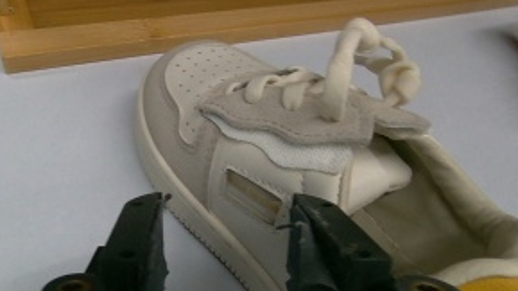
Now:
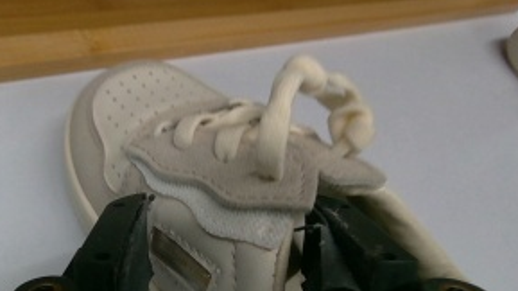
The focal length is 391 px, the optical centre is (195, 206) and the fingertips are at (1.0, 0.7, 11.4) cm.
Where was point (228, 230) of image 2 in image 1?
[297, 162]
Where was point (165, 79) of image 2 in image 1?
[227, 55]
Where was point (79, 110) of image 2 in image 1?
[152, 80]
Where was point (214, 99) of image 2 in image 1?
[270, 70]
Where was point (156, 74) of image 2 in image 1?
[218, 51]
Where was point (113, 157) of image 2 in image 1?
[187, 116]
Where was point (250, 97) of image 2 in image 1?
[303, 66]
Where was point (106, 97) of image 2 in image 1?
[176, 69]
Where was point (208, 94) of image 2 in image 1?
[265, 67]
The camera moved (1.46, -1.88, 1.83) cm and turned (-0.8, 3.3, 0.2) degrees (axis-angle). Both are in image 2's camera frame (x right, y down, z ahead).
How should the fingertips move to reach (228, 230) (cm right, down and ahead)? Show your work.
In image 1: (297, 162)
Lens distortion: small
With the camera's turn undone = (297, 162) rotated by (0.8, -3.3, -0.2) degrees = (273, 157)
Disparity in y = 157 - 230 = -73 px
Pixels from centre = 157 - 206 = -49 px
Depth = (focal length × move down - pixels from centre × move ahead) / disparity = (391 × (-1.88) - (-49) × 1.83) / (-73) = (-735.08 - (-89.67)) / (-73) = -645.41 / (-73) = 8.8 cm
Right of the camera = (x - centre x) × depth / focal length = (228 - 195) × 8.8 / 391 = 0.7 cm
Down from the camera = (y - centre y) × depth / focal length = (230 - 206) × 8.8 / 391 = 0.5 cm
Offset = (right, down, depth) - fingertips = (0.7, 0.5, 8.8) - (1.0, 0.7, 11.4) = (-0.3, -0.2, -2.6) cm
Between the fingers? yes
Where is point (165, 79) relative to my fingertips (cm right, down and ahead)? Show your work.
In image 1: (227, 55)
Lens distortion: small
With the camera's turn undone = (227, 55) rotated by (0.8, -3.3, -0.2) degrees = (204, 49)
Disparity in x = 204 - 165 = 39 px
Pixels from centre = 204 - 195 = 9 px
Depth = (focal length × move right - pixels from centre × move ahead) / disparity = (391 × 1.46 - 9 × 1.83) / 39 = (570.86 - 16.47) / 39 = 554.39 / 39 = 14.2 cm
Right of the camera = (x - centre x) × depth / focal length = (165 - 195) × 14.2 / 391 = -1.1 cm
Down from the camera = (y - centre y) × depth / focal length = (79 - 206) × 14.2 / 391 = -4.6 cm
Offset = (right, down, depth) - fingertips = (-1.1, -4.6, 14.2) - (1.0, 0.7, 11.4) = (-2.1, -5.3, 2.8) cm
Between the fingers? no
